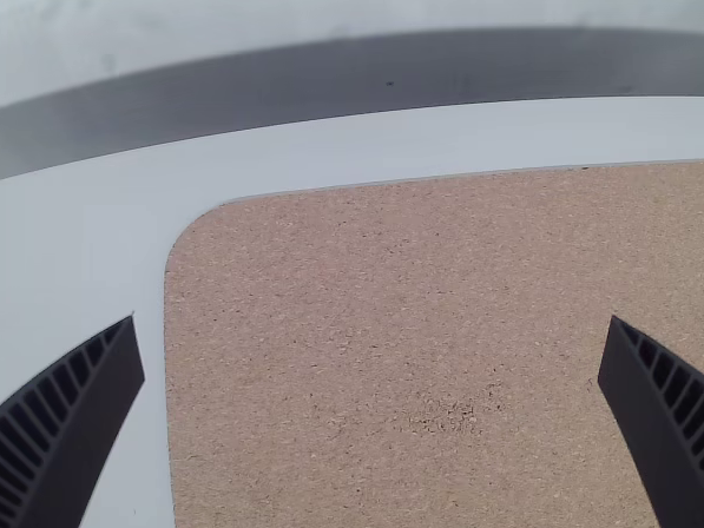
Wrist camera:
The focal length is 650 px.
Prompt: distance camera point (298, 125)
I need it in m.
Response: 0.345

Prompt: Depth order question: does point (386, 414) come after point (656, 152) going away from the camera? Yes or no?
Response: No

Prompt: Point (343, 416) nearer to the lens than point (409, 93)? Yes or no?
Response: Yes

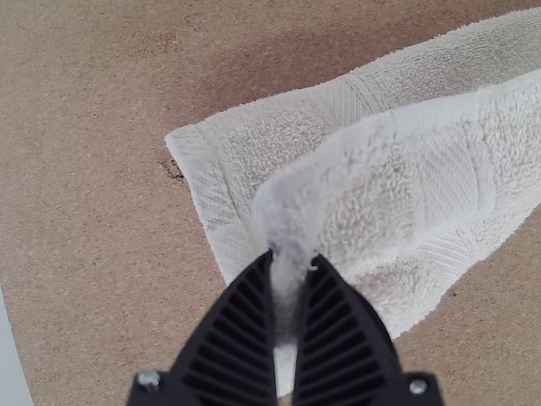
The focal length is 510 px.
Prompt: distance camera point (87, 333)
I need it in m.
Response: 0.237

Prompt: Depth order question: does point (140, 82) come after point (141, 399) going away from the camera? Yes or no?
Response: Yes

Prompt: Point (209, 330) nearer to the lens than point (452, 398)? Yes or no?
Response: Yes

